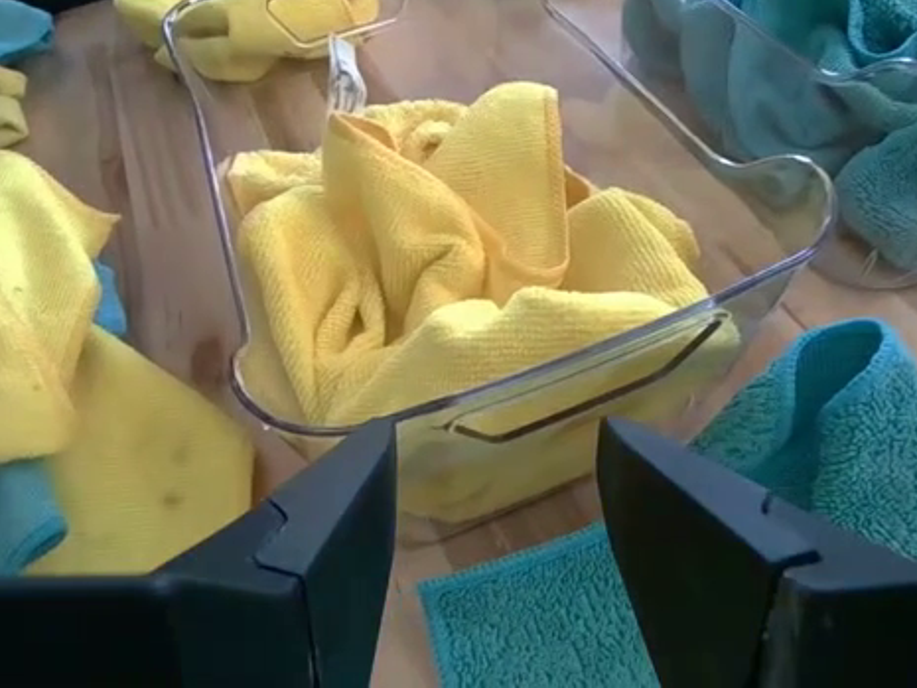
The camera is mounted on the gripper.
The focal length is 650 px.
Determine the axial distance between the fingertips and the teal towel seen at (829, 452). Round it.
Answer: about 0.08 m
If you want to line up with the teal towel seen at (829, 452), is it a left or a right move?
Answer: right
